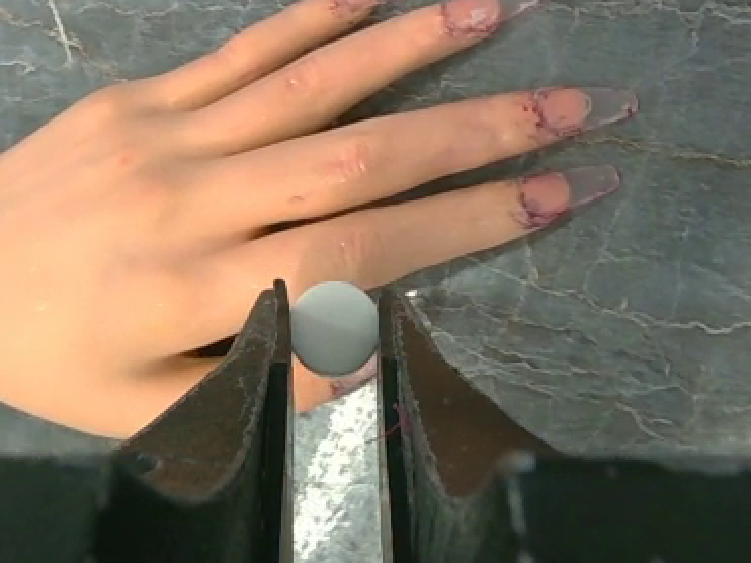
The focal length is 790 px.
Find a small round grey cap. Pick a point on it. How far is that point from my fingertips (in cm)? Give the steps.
Where the fingertips would meet: at (342, 312), depth ≈ 14.9 cm
Small round grey cap: at (337, 316), depth ≈ 13.2 cm
Ahead = object depth − fingertip depth = 13.2 − 14.9 = -1.7 cm
Right of the fingertips ≈ -0.1 cm
Down from the fingertips ≈ -0.2 cm
Distance = √(ahead² + right² + down²) = √((-1.7)² + (-0.1)² + (-0.2)²) = 1.7 cm
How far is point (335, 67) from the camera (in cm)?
18.2
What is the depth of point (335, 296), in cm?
13.3
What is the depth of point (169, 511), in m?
0.043
